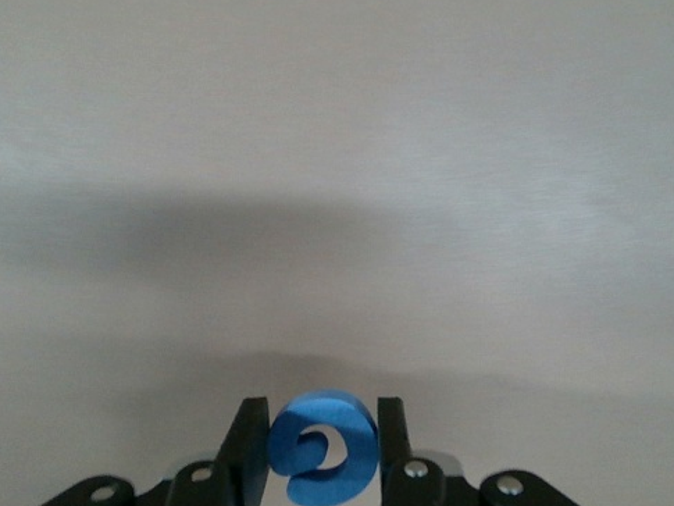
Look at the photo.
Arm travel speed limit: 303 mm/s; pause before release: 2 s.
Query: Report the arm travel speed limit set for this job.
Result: The arm travel speed limit is 303 mm/s.
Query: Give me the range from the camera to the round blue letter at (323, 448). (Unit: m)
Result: That's 0.153 meters.
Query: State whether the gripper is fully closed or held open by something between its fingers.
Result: Held open by an object.
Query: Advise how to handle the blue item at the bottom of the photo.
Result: Keep a steady, gentle grip on its sides so that its curved edges don't slip or twist.
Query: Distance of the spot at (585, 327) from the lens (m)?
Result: 0.207 meters.
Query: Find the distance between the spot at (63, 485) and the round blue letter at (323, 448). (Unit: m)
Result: 0.129 meters or so.
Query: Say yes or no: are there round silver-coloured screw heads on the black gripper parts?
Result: Yes, there are.
